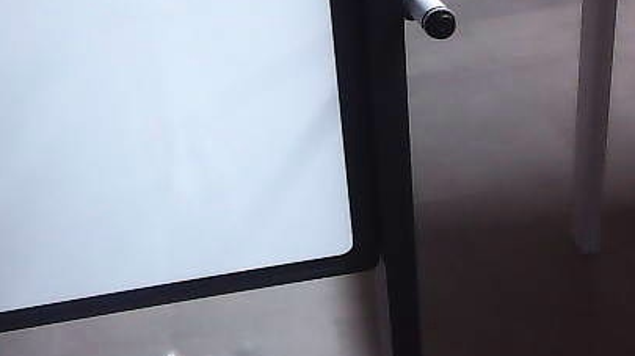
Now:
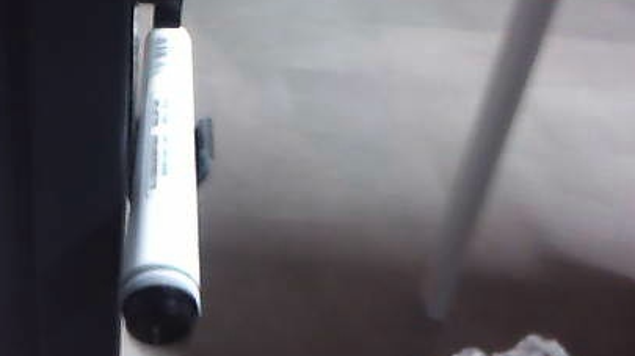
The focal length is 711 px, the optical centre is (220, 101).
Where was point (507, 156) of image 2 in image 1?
[622, 105]
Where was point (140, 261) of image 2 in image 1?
[429, 1]
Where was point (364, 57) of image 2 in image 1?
[461, 52]
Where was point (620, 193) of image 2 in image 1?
out of view
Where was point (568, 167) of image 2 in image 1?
out of view
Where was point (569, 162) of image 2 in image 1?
out of view
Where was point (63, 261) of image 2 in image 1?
[377, 45]
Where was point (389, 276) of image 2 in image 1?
[539, 228]
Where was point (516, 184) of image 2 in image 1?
out of view
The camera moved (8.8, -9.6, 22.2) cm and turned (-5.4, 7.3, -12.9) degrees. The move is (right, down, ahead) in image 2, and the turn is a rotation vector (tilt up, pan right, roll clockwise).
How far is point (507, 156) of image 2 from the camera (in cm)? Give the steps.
Same point in image 1: (622, 105)
Lens distortion: small
Without the rotation = (622, 105) rotated by (5.4, -7.3, 12.9) degrees = (507, 115)
Shift in y = 115 - 156 = -41 px
Pixels from centre = 115 - 101 = 14 px
Depth = (focal length × move down - pixels from centre × move ahead) / shift = (711 × (-9.6) - 14 × 22.2) / (-41) = (-6825.6 - 310.8) / (-41) = -7136.4 / (-41) = 174.1 cm
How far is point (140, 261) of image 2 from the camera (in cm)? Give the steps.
Same point in image 1: (429, 1)
Lens distortion: small
Without the rotation = (429, 1) rotated by (5.4, -7.3, 12.9) degrees = (361, -25)
Shift in y = -25 - 261 = -286 px
Pixels from centre = -25 - 101 = -126 px
Depth = (focal length × move down - pixels from centre × move ahead) / shift = (711 × (-9.6) - (-126) × 22.2) / (-286) = (-6825.6 - (-2797.2)) / (-286) = -4028.4 / (-286) = 14.1 cm
